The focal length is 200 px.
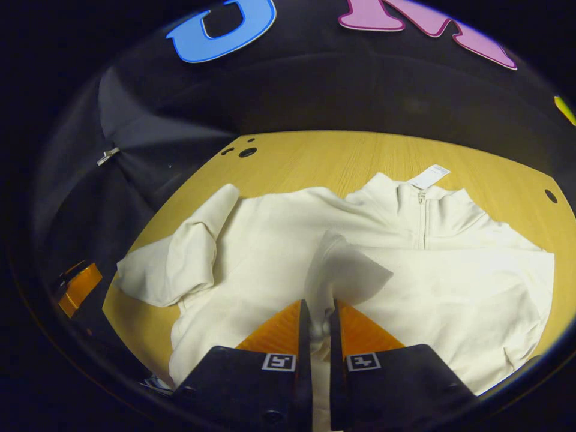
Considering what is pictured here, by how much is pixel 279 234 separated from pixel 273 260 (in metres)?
0.045

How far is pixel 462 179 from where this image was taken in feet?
0.856

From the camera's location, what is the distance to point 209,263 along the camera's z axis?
240mm

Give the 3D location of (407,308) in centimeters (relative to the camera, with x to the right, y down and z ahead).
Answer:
(11.6, 10.7, 14.6)

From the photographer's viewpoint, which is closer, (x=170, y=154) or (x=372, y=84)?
(x=372, y=84)

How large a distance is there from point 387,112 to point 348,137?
0.134m

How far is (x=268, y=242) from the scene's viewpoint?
0.902 feet

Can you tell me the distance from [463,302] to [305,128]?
1.928 feet

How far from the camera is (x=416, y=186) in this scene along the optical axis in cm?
27.2

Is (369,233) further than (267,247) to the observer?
No

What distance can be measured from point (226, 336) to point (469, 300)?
0.919 ft

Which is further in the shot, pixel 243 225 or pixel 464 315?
pixel 243 225

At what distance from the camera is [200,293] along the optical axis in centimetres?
23.4

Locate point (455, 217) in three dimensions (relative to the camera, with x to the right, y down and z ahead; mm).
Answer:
(237, 0, 200)

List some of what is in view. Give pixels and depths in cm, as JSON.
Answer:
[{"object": "cream zip-neck garment", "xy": [449, 282], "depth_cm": 14.6}, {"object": "wooden table", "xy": [323, 155], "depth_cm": 41.9}, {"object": "white tag", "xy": [428, 176], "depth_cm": 28.6}]

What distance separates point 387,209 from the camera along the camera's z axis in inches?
9.80

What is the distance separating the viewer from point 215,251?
271 millimetres

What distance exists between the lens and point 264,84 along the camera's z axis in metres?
0.384
